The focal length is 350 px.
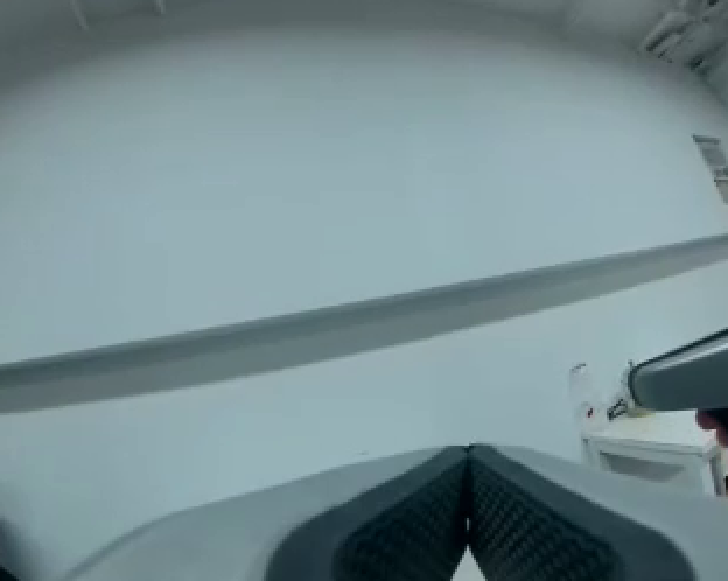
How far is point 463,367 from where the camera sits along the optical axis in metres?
1.287

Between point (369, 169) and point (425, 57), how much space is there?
0.732 m

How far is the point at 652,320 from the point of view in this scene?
1384 millimetres

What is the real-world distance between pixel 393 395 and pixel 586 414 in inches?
32.61

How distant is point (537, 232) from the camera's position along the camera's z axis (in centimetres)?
128.9

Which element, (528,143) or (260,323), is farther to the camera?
(528,143)

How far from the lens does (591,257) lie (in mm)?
1278

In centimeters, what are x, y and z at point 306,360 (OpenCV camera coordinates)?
(-20.6, 24.6, 127.5)

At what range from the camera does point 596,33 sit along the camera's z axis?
175.0cm

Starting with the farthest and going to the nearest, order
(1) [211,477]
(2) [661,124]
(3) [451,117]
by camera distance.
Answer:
(2) [661,124] → (3) [451,117] → (1) [211,477]

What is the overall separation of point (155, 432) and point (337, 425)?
0.640 m

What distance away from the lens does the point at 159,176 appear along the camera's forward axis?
1251 millimetres

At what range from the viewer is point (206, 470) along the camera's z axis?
1153mm

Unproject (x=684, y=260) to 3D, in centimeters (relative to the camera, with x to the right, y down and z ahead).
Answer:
(185.1, -17.9, 150.5)

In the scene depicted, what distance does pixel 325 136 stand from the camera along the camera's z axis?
4.377 ft

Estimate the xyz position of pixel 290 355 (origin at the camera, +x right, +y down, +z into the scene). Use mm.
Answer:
(-262, 228, 1275)

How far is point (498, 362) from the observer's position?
129.8 centimetres

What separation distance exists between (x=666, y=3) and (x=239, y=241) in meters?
2.922

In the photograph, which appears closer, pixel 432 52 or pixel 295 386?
pixel 295 386

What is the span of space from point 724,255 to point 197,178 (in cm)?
298.6

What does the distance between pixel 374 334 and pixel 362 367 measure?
126 mm

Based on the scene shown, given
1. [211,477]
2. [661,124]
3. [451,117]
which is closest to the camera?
[211,477]

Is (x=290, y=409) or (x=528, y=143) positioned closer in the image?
(x=290, y=409)
